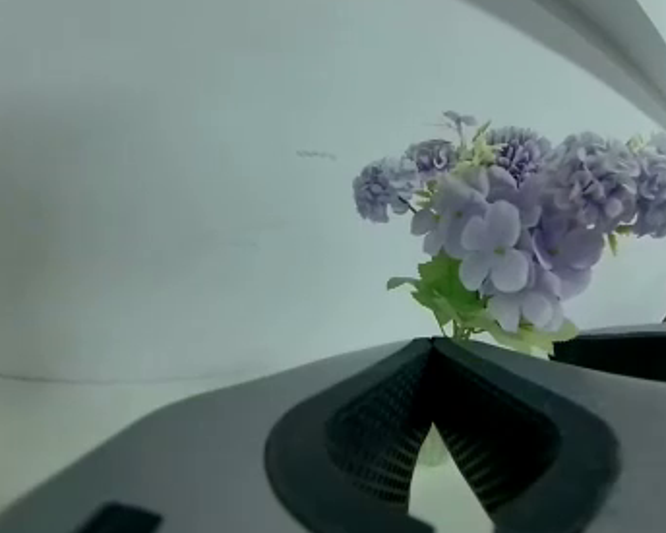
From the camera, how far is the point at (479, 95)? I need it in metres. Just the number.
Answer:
0.386
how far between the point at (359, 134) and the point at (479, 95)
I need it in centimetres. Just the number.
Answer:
23.2
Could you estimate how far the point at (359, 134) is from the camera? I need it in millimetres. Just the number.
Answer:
363
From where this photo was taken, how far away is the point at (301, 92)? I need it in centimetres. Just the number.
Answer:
32.9
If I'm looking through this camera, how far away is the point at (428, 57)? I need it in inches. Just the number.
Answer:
13.6
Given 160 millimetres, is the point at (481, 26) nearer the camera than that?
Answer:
nope
